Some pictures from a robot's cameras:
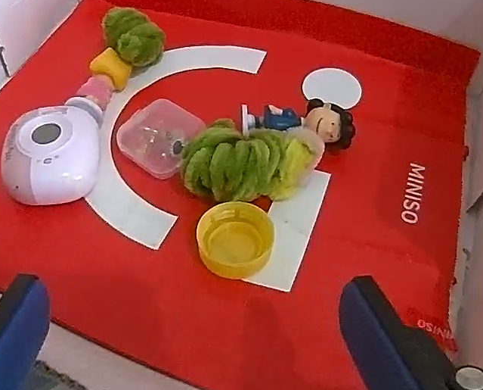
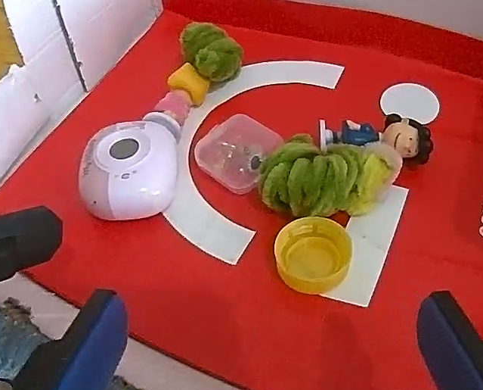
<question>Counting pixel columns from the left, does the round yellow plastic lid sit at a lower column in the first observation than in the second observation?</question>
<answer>Yes.</answer>
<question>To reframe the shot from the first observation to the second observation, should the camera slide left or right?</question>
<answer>Left.</answer>
